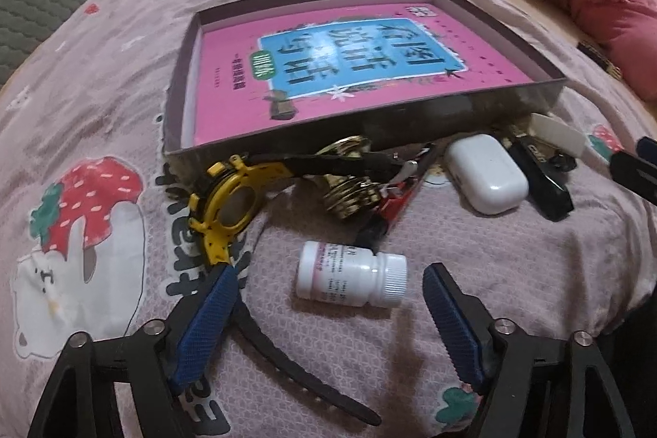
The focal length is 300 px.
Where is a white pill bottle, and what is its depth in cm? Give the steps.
Pixel: (333, 273)
Endpoints: (298, 268), (406, 284)
Size in the image = √((406 - 298)² + (284 - 268)²) = 109 px
True size ≈ 4.7 cm
Distance = focal length × true size / size in the image = 300 × 4.7 / 109 = 12.9 cm
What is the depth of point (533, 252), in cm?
14.1
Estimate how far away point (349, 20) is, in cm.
28.1
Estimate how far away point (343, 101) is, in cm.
19.9
